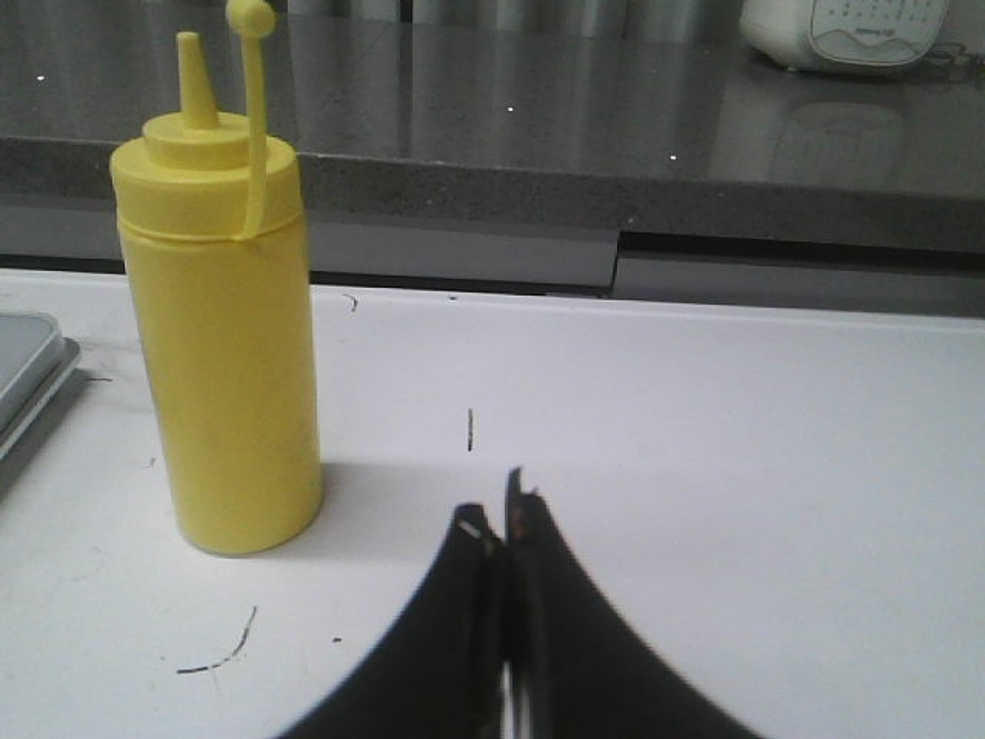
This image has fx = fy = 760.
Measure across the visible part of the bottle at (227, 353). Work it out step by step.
Actual size ≈ 19.8 cm
Edges: (187, 33), (252, 553)
Size in the image = sqrt((252 - 187)^2 + (553 - 33)^2) = 524 px
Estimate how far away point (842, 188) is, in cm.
50.3
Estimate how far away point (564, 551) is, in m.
0.10
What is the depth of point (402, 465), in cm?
37.6
